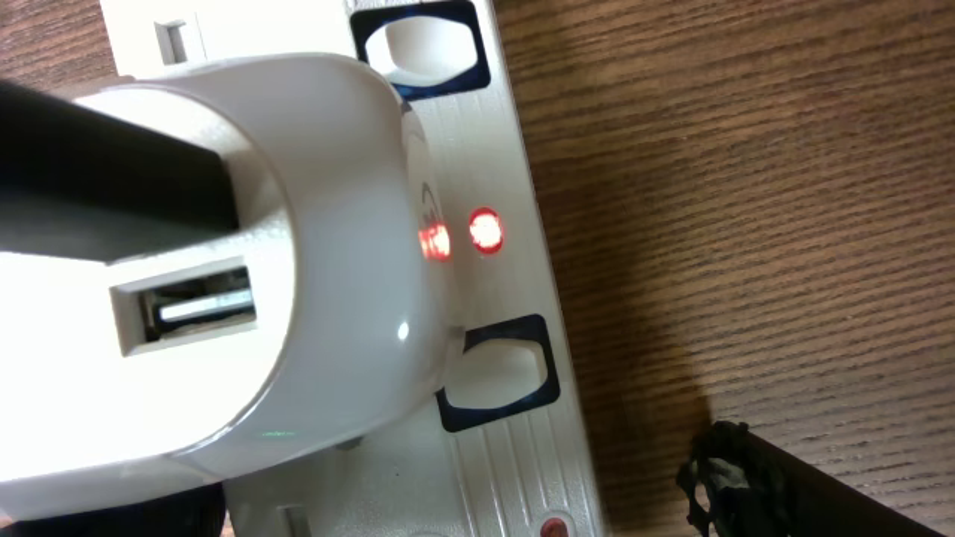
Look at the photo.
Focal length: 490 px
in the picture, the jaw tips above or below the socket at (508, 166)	below
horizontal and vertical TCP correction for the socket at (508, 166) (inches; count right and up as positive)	(+0.2, +2.1)
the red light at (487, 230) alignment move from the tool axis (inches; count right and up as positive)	(+0.1, +1.7)
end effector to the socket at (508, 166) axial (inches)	0.4
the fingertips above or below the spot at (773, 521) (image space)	above
